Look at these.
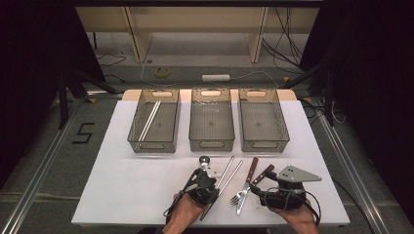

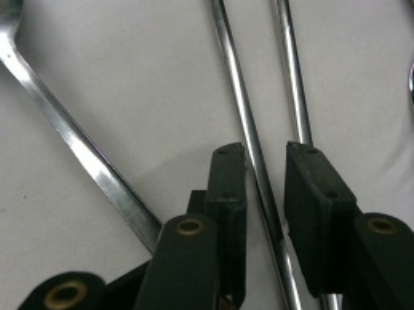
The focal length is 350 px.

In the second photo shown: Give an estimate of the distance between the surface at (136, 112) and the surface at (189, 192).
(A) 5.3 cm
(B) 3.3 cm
(B)
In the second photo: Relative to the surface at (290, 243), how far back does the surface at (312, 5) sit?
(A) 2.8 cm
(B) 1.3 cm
(A)
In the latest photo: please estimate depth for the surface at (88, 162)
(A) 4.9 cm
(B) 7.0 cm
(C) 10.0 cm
(C)
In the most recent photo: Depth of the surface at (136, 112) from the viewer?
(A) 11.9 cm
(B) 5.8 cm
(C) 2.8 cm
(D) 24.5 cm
(A)
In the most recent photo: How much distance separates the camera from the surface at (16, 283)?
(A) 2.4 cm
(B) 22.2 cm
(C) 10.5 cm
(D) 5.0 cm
(C)
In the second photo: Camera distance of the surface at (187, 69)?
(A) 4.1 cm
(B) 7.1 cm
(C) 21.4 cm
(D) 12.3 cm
(D)
